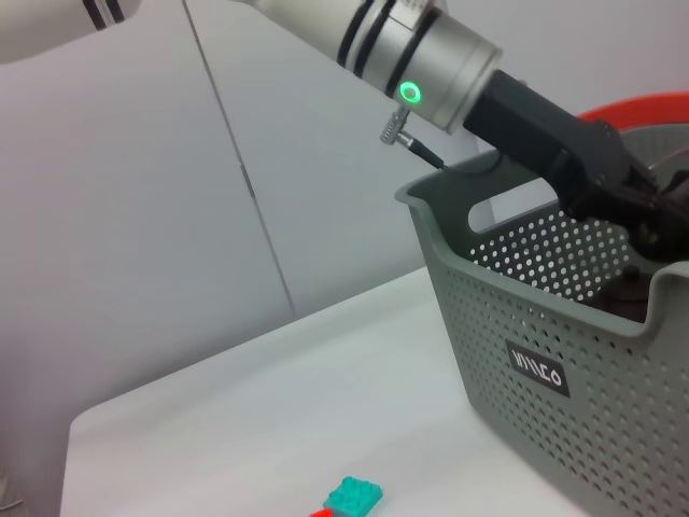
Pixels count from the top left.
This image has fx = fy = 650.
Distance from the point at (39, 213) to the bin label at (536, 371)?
roughly 61.1cm
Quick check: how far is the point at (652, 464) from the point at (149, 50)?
roughly 68.0cm
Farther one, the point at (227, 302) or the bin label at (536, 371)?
the point at (227, 302)
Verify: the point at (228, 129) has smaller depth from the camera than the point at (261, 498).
no
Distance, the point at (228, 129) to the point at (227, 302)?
roughly 22.2cm
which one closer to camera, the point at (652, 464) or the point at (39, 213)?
the point at (652, 464)
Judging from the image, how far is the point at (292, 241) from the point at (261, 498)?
roughly 40.9cm
